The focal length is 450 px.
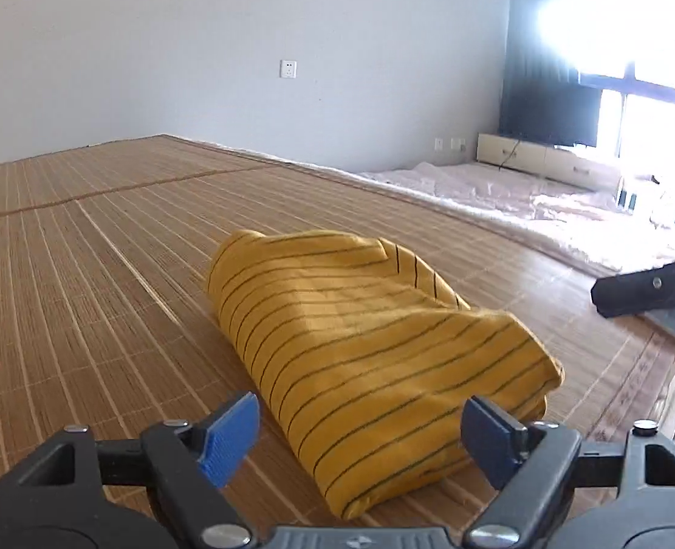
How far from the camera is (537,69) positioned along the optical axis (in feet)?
9.19

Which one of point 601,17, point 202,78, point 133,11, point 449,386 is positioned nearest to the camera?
point 449,386

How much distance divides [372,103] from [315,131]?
40.0 cm

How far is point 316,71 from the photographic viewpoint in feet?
6.79

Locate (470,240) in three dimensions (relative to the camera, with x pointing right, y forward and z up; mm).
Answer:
(191, 634, 50)

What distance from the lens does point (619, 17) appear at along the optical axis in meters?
2.41

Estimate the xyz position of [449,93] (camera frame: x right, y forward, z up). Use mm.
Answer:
(699, 2682, 1165)

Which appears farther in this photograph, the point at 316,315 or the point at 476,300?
the point at 476,300

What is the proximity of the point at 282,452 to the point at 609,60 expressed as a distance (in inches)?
135.99

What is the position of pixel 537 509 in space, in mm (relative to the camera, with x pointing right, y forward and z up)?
(33, 62, -38)

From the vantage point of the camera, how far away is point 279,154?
6.906ft

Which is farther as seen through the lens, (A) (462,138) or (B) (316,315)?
(A) (462,138)

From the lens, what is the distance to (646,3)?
2228mm

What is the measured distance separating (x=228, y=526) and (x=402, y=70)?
2650 millimetres

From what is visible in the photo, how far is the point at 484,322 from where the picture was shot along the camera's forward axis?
0.28m

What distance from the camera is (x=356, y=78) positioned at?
7.321 ft

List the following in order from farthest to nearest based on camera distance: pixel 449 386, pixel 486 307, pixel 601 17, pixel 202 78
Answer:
pixel 601 17
pixel 202 78
pixel 486 307
pixel 449 386

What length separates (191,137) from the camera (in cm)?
179.0

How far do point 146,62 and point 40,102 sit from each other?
1.483 ft

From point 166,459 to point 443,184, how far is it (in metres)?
2.41

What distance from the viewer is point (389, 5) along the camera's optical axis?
7.131ft

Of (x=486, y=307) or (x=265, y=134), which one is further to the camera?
(x=265, y=134)

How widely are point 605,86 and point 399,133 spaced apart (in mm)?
1606
